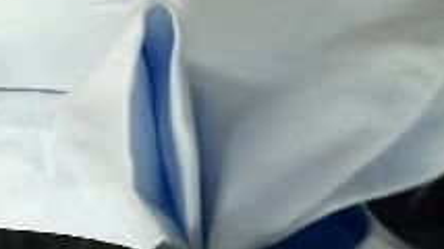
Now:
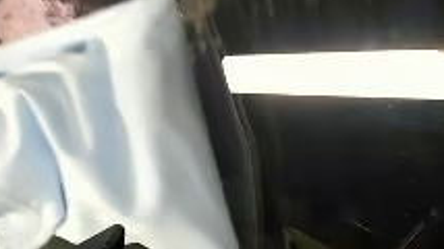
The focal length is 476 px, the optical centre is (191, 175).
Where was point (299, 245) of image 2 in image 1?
on the gripper
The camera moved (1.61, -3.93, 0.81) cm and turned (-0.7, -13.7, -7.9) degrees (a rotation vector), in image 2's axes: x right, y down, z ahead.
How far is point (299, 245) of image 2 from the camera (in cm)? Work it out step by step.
In image 1: it moves with the camera, so can't triangulate
Depth ≈ 14.7 cm
